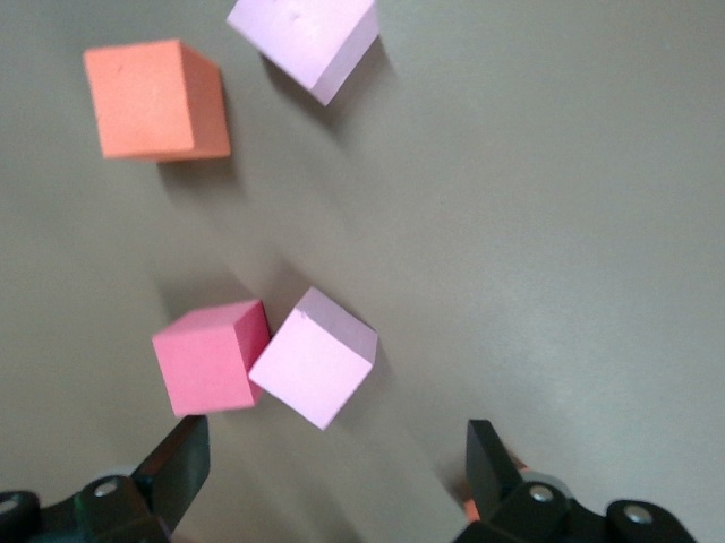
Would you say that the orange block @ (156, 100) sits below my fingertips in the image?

No

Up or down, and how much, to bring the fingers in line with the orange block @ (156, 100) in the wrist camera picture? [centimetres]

Up 15.8cm

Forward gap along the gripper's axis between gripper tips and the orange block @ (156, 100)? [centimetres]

11.0cm

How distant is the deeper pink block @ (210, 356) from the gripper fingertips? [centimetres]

15.8cm

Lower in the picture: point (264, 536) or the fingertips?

Point (264, 536)

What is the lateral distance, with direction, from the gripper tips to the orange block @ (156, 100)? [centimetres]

Left 11.5cm

